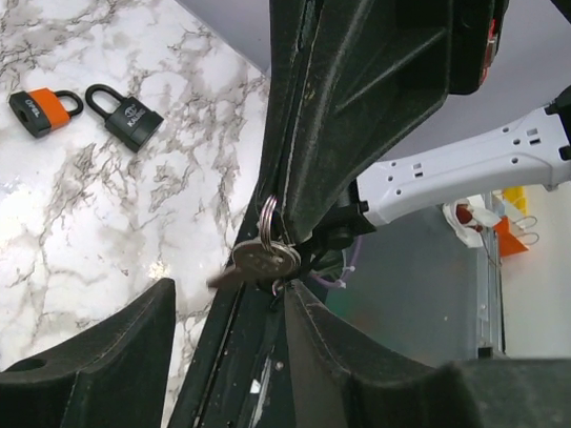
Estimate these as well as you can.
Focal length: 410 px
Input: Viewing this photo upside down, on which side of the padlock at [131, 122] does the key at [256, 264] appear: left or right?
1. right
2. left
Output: 2
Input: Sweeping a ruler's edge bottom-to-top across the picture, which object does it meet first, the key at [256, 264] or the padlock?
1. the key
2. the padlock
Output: 1
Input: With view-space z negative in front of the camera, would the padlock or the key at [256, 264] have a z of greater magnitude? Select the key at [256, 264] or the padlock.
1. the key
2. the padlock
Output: 2
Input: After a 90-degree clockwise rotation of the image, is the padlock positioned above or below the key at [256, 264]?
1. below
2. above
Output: 2
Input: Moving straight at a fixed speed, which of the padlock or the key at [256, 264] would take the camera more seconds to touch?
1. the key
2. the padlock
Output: 2
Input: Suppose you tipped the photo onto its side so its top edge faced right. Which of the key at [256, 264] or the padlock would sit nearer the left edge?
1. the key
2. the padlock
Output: 1
